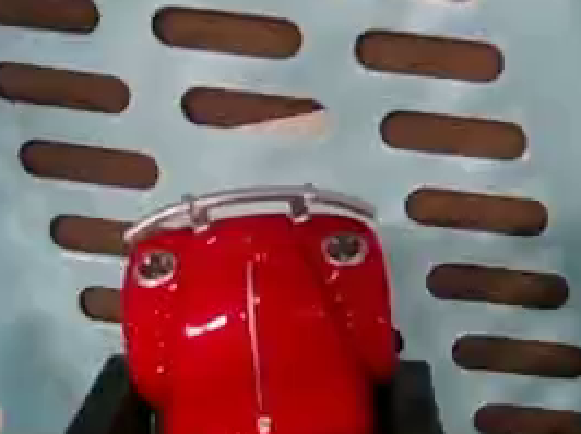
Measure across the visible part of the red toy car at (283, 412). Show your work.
Physical span ~ 3.3 cm
Edge pixels: (156, 412), (374, 412)
Apparent span = 374 - 156 = 218 px
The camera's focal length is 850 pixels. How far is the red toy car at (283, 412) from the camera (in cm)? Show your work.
Depth = focal length * physical span / apparent span = 850 * 3.3 / 218 = 12.9 cm
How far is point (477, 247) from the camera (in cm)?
22.7
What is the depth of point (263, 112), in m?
0.22
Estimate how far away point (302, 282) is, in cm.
13.3
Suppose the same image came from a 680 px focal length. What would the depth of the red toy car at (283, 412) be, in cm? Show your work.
Depth = focal length * physical span / apparent span = 680 * 3.3 / 218 = 10.3 cm
